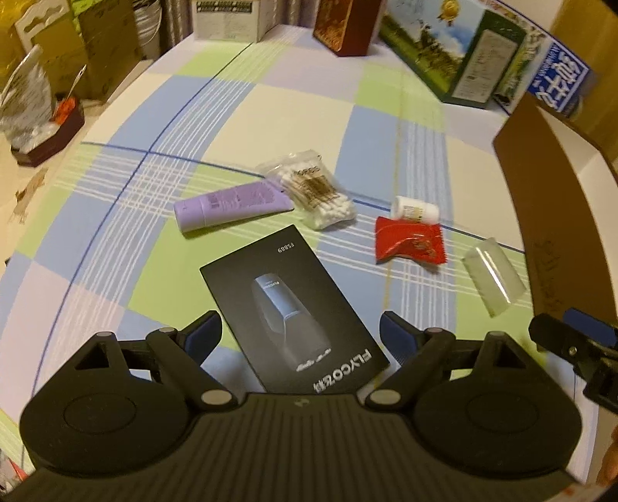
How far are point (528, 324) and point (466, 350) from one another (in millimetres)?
262

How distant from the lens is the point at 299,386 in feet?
0.536

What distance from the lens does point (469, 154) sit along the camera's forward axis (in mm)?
361

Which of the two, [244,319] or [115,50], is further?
[115,50]

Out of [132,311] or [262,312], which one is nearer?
[262,312]

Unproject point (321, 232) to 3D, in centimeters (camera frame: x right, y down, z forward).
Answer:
(1.8, -1.3, 27.2)

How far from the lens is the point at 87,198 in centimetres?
25.8

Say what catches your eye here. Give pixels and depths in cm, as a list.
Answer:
- black carton (293, 309): 18.6 cm
- checked worktop (270, 115): 34.2 cm

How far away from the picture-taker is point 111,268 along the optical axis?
8.93 inches

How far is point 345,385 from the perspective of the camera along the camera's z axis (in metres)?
0.166

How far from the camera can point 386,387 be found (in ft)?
0.211

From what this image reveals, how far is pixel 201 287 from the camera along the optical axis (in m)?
0.232

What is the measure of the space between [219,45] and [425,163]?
42.3 cm

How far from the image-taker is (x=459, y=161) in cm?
34.8

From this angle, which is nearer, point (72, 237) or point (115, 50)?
point (72, 237)

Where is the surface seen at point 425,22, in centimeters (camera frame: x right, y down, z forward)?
(22.4, -40.8, 37.2)

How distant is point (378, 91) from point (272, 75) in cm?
17.0

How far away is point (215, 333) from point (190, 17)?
1.620 m
